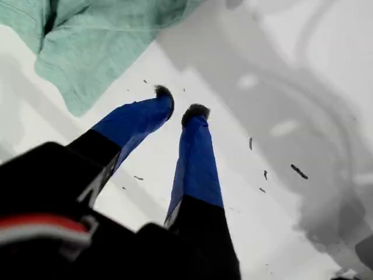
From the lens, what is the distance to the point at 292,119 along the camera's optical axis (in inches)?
7.11

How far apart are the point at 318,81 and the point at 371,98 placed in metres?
0.028

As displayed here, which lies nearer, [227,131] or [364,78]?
[364,78]

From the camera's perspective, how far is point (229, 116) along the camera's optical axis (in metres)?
0.199

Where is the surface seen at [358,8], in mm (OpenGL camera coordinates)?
(82, 62, -136)

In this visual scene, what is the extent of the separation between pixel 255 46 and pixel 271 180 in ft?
0.337

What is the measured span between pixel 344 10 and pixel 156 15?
106mm

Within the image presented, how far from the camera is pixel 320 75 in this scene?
15.9cm

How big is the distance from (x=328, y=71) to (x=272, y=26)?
0.126ft

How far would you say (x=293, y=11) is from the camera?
0.148m

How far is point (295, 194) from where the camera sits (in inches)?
8.47

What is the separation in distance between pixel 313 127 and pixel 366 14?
0.067 meters

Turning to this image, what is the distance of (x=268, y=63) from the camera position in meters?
0.167

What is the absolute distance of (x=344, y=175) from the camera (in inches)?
7.41

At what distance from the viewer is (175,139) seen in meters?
0.236

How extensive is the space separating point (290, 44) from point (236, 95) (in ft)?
0.146

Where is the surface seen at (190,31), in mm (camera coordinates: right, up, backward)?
(4, 67, -178)

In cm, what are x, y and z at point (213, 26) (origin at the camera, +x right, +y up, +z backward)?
(1.7, 6.7, -17.0)

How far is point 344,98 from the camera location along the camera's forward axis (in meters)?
0.160

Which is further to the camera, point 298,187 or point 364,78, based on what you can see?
point 298,187
